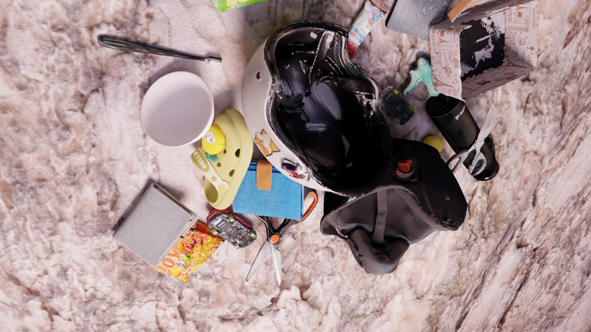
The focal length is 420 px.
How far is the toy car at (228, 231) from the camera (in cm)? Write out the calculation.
Opposite edges: (208, 213), (253, 241)
Actual size across the view ≈ 10.3 cm
Size in the image = sqrt((253 - 208)^2 + (241 - 213)^2) = 53 px
Depth = focal length * actual size / size in the image = 420 * 10.3 / 53 = 81.6 cm
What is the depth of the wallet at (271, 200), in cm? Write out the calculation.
Opposite edges: (232, 202), (303, 210)
Actual size across the view ≈ 12.7 cm
Size in the image = sqrt((303 - 232)^2 + (210 - 202)^2) = 71 px
Depth = focal length * actual size / size in the image = 420 * 12.7 / 71 = 75.1 cm
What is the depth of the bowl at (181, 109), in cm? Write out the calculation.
Opposite edges: (177, 71), (177, 147)
Actual size across the view ≈ 11.8 cm
Size in the image = 147 - 71 = 76 px
Depth = focal length * actual size / size in the image = 420 * 11.8 / 76 = 65.2 cm
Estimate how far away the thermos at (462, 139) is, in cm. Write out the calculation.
Opposite edges: (435, 96), (494, 177)
Actual size across the view ≈ 20.8 cm
Size in the image = sqrt((494 - 435)^2 + (177 - 96)^2) = 100 px
Depth = focal length * actual size / size in the image = 420 * 20.8 / 100 = 87.4 cm
